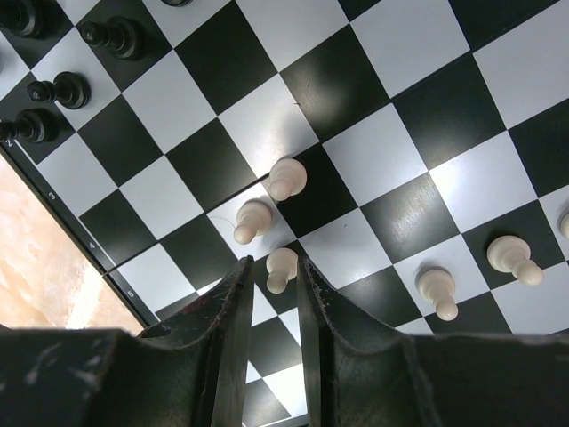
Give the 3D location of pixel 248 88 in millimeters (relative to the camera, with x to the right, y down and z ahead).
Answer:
(-15, -52, 141)

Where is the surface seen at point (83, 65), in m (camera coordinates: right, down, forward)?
(-0.087, -0.065, 0.149)

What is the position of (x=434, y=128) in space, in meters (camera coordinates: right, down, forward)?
(0.058, -0.034, 0.135)

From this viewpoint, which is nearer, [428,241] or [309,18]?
[309,18]

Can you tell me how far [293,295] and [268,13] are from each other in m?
0.123

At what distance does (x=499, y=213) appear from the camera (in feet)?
0.465

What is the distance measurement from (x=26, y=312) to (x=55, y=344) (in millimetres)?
257

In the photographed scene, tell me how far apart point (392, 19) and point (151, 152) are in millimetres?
113

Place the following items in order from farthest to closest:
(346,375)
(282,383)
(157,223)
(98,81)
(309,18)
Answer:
1. (282,383)
2. (157,223)
3. (98,81)
4. (309,18)
5. (346,375)

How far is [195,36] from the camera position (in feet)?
0.450

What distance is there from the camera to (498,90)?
12.6cm

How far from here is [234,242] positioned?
167 millimetres

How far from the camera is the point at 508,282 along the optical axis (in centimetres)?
15.1

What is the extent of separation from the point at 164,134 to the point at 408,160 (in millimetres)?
105

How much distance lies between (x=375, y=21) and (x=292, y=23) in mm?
31

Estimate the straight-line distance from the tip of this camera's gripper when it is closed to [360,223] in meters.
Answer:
0.041

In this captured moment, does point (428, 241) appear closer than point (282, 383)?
Yes

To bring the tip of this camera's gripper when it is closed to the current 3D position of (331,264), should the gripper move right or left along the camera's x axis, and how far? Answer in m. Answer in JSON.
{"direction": "right", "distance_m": 0.025}

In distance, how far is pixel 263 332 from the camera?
183 millimetres

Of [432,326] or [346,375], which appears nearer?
[346,375]

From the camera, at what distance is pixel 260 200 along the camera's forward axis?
0.517 feet

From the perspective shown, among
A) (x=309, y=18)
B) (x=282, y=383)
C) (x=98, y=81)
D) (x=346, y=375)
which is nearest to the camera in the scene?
(x=346, y=375)

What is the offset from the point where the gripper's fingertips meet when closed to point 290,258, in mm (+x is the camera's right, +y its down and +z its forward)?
(6, -1, 10)

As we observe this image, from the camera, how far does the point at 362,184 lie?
5.79 inches

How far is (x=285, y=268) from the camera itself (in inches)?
6.06

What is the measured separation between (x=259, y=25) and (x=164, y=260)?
11.8 cm

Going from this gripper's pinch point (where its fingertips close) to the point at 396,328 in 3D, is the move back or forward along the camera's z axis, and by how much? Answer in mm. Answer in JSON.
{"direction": "forward", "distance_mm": 20}
